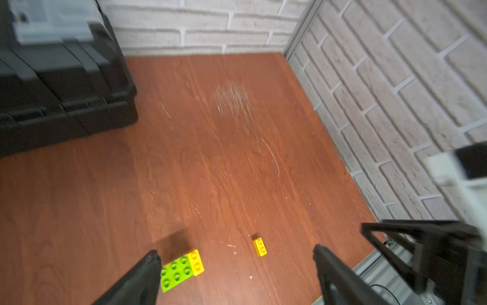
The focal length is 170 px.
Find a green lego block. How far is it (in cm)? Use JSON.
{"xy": [176, 271], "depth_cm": 29.2}
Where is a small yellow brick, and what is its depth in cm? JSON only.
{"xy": [257, 242], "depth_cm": 38.3}
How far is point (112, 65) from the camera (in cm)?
27.1
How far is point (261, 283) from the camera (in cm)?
36.3
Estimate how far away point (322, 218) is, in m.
0.46
